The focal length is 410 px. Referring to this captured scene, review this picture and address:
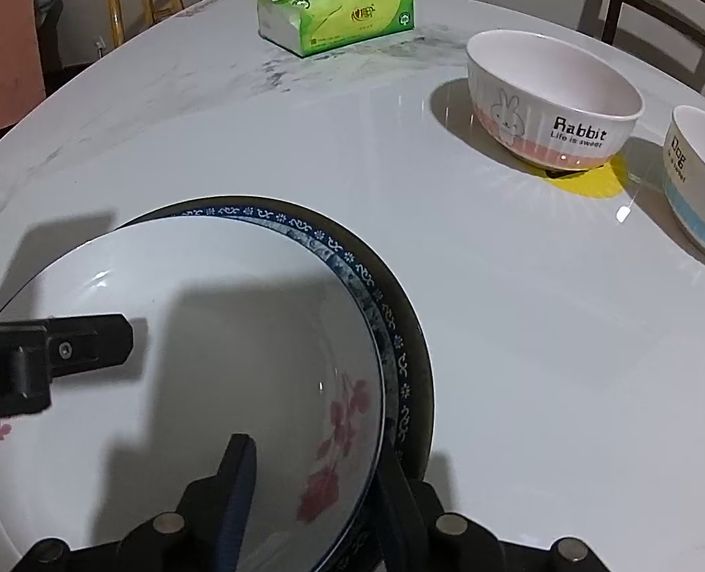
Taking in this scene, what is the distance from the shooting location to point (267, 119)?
28.0 centimetres

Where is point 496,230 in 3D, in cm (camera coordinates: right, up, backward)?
(7.6, 3.0, -20.7)

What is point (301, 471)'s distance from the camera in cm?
12.6

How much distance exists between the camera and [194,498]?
0.08m

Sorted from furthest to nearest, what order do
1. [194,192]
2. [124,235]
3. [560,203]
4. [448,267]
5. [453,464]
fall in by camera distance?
[194,192]
[560,203]
[448,267]
[124,235]
[453,464]

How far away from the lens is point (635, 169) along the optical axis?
0.24 meters

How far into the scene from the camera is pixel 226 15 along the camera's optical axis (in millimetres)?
468

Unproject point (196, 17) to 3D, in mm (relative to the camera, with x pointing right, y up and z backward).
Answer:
(-215, 415, -489)

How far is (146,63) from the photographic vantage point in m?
0.40

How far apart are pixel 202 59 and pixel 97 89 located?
0.14 metres

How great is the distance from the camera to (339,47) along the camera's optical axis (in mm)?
350

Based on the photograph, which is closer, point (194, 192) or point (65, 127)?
point (194, 192)

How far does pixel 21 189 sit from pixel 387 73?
343 mm

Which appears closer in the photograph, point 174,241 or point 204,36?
point 174,241

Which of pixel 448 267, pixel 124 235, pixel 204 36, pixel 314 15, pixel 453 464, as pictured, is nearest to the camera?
pixel 453 464

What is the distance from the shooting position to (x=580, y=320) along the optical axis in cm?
17.5

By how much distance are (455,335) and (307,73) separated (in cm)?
26.4

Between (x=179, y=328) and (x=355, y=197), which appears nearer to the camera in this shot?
(x=179, y=328)

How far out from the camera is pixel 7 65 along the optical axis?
1.20 metres

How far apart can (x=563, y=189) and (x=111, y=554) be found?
269 mm

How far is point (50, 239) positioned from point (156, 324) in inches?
5.95

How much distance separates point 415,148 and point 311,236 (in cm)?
12.1

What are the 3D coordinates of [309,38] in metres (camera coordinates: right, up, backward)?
(-0.032, 0.227, -0.323)
